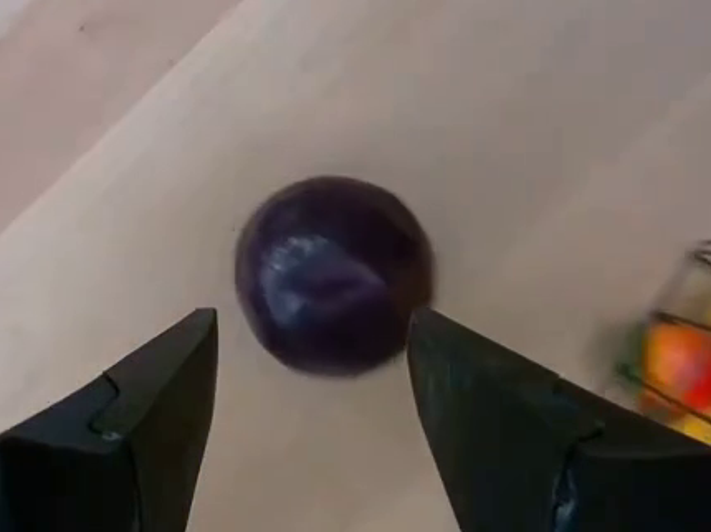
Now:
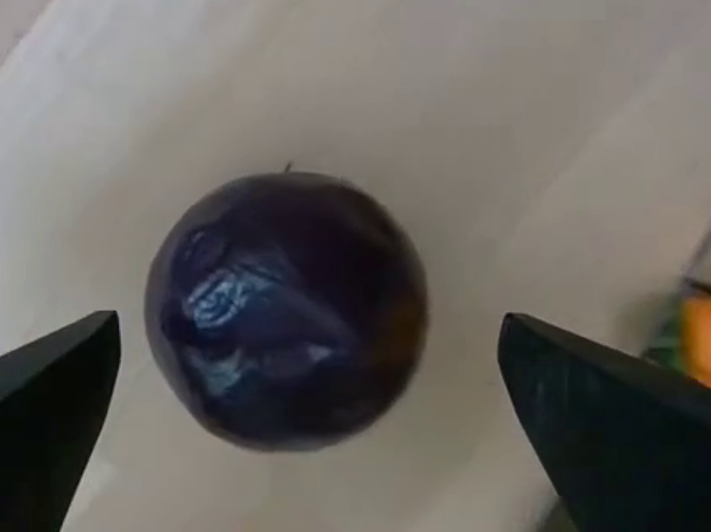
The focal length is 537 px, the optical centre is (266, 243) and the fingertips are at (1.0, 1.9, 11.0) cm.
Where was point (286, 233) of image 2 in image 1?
[343, 214]
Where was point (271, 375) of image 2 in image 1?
[320, 308]
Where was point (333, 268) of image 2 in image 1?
[371, 241]
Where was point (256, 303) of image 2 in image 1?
[316, 258]
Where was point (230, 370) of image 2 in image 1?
[292, 303]
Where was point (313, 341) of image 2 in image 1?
[352, 287]
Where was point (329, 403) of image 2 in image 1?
[355, 336]
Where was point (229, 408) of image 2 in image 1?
[286, 331]
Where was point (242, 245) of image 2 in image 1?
[310, 220]
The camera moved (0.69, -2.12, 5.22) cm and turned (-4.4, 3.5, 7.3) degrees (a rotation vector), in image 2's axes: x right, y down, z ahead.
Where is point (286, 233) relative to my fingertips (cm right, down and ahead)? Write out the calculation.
In image 1: (343, 214)
Lens distortion: small
Without the rotation = (343, 214) rotated by (4.4, -3.5, -7.3) degrees = (303, 165)
Shift in y = 165 - 233 = -68 px
Pixels from centre = 165 - 243 = -78 px
Depth = (focal length · move down - pixels from centre · move ahead) / shift = (537 · (-2.12) - (-78) · 5.22) / (-68) = (-1138.44 - (-407.16)) / (-68) = -731.28 / (-68) = 10.8 cm
Right of the camera = (x - centre x) · depth / focal length = (286 - 266) · 10.8 / 537 = 0.4 cm
Down from the camera = (y - centre y) · depth / focal length = (233 - 243) · 10.8 / 537 = -0.2 cm
From the fingertips = (right, down, depth) - fingertips = (0.4, -0.2, 10.8) - (1.0, 1.9, 11.0) = (-0.6, -2.1, -0.2) cm
Between the fingers? no
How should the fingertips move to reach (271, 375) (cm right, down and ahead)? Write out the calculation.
In image 1: (320, 308)
Lens distortion: small
Without the rotation = (320, 308) rotated by (4.4, -3.5, -7.3) degrees = (292, 261)
Shift in y = 261 - 375 = -114 px
Pixels from centre = 261 - 243 = 18 px
Depth = (focal length · move down - pixels from centre · move ahead) / shift = (537 · (-2.12) - 18 · 5.22) / (-114) = (-1138.44 - 93.96) / (-114) = -1232.4 / (-114) = 10.8 cm
Right of the camera = (x - centre x) · depth / focal length = (271 - 266) · 10.8 / 537 = 0.1 cm
Down from the camera = (y - centre y) · depth / focal length = (375 - 243) · 10.8 / 537 = 2.7 cm
From the fingertips = (right, down, depth) - fingertips = (0.1, 2.7, 10.8) - (1.0, 1.9, 11.0) = (-0.9, 0.8, -0.2) cm
Between the fingers? yes
